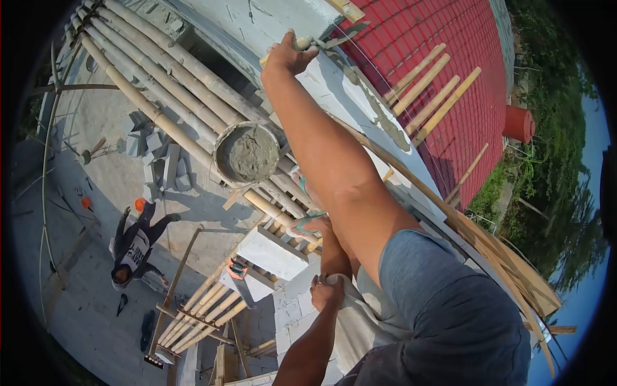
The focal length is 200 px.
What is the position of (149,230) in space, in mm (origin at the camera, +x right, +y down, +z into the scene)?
(-1892, 397, 1665)

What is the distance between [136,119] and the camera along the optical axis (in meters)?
1.319

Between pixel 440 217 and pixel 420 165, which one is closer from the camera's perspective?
pixel 420 165

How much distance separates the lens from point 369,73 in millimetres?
1359

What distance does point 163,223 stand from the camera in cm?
205.2

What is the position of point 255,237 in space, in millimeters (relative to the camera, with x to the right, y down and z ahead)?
(-296, 213, 969)

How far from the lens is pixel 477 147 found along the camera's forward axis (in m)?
2.609

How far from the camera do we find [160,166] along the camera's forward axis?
187.7 centimetres

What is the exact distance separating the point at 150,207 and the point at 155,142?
2.535 feet

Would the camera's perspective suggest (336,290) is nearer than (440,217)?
Yes

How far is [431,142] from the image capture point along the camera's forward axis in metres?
2.088

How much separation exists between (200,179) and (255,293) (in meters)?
1.798

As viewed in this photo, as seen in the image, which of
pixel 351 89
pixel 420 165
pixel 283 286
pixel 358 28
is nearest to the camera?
pixel 358 28

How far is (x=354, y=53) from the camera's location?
1210 millimetres

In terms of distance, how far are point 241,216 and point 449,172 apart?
10.697 ft

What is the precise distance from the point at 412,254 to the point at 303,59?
381 millimetres

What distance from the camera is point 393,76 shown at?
1429 mm

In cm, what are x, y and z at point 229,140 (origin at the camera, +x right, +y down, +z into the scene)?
(-31.7, -20.7, 67.8)

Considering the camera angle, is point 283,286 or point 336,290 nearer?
point 336,290

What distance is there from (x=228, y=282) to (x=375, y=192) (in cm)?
115.9

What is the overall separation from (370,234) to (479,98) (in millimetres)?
3345

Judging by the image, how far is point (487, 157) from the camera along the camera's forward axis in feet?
10.010

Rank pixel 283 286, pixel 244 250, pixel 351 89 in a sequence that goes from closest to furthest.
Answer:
pixel 351 89, pixel 244 250, pixel 283 286
